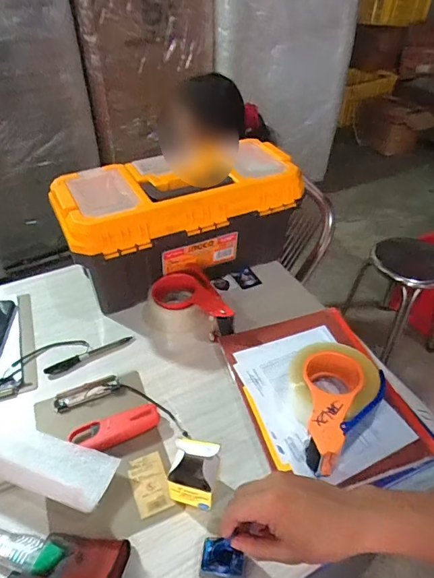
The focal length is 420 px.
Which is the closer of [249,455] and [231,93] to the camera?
[249,455]

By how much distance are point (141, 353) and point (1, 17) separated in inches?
58.19

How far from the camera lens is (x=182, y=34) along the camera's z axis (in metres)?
2.002

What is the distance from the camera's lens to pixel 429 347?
1.815 metres

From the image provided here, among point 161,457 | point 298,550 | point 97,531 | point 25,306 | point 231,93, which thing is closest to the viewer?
point 298,550

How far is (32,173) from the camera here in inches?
75.63

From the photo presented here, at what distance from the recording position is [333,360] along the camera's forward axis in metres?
0.596

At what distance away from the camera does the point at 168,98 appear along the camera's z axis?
3.196ft

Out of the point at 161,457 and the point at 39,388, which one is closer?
the point at 161,457

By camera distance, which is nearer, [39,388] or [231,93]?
[39,388]

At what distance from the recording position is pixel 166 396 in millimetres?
634

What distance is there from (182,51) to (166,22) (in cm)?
19.0

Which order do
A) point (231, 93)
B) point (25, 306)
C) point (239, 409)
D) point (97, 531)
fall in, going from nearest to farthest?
point (97, 531) → point (239, 409) → point (25, 306) → point (231, 93)

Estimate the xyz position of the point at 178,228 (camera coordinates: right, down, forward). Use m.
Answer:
(-0.062, -0.100, 0.686)

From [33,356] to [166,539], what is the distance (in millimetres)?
359

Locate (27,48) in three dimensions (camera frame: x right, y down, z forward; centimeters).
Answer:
(-71.6, -90.9, 158.1)

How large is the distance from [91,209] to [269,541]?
1.692 ft

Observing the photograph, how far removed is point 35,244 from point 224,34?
138.0cm

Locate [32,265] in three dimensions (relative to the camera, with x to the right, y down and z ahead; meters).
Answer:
(-0.958, -0.124, 2.179)

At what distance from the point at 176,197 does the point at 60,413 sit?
37.0 cm

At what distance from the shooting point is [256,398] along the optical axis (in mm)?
605

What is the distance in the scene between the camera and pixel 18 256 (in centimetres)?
212.7

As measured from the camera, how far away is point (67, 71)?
180.6cm
